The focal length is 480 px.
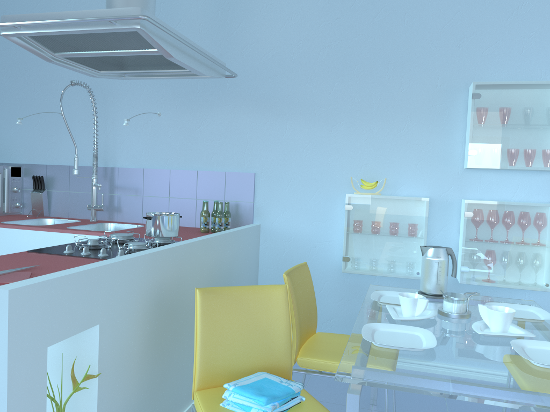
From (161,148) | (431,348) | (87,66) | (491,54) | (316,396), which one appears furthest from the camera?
(161,148)

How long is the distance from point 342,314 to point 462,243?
0.82 m

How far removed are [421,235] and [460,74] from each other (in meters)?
0.93

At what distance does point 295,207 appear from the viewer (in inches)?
116

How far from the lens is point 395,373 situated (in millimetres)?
1249

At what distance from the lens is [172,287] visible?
6.22 feet

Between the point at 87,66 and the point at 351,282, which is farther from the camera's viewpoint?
the point at 351,282

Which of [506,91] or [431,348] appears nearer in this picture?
[431,348]

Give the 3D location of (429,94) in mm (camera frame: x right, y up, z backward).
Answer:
(879, 632, -2701)

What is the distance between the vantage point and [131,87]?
3.21 m

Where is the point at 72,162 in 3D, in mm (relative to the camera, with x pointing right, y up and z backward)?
(-1430, 309, -3359)

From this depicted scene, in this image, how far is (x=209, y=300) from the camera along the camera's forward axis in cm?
163

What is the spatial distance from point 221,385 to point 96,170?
79.1 inches

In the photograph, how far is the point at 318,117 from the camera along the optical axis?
2877 millimetres

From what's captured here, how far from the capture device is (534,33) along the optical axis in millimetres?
2548

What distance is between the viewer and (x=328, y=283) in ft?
9.52

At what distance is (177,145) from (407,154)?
1.46 metres

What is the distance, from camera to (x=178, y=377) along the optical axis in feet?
6.53

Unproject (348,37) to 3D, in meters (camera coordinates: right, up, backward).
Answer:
(0.44, 1.00, -2.81)

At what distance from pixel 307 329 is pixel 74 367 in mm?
1003

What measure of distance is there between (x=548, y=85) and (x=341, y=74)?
109 centimetres

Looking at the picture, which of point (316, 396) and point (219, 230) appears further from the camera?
point (219, 230)

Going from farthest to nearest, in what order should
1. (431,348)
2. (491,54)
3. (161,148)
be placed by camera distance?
1. (161,148)
2. (491,54)
3. (431,348)
